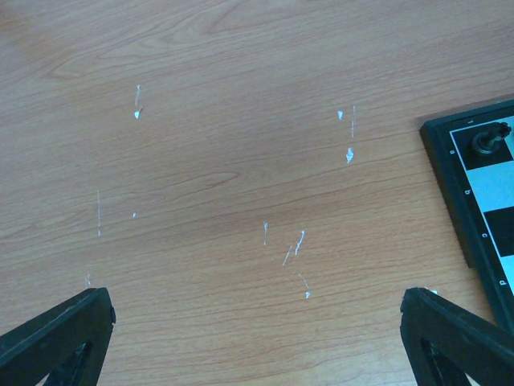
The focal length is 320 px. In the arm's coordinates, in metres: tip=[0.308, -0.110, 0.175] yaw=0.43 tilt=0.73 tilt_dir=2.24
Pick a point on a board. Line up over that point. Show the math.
Board: at (470, 209)
Going straight down, the gripper lands at: (300, 291)
Offset right in the picture ~ 0.123 m
Offset up in the picture ~ 0.056 m
Picture right, in the arm's axes = (cos(yaw), sin(yaw)) = (cos(0.43), sin(0.43)) = (0.909, 0.417)
Picture up, in the arm's axes = (-sin(yaw), cos(yaw)) = (-0.417, 0.909)
Move = offset right * picture right + offset up * picture up = 0.123 * (0.909, 0.417) + 0.056 * (-0.417, 0.909) = (0.088, 0.102) m
Target = tip + move = (0.308, -0.110) + (0.088, 0.102) = (0.396, -0.008) m
Distance to move = sqrt(0.088**2 + 0.102**2) = 0.135 m
Lined up before moving (within 0.02 m)? 0.135 >= 0.02, so no
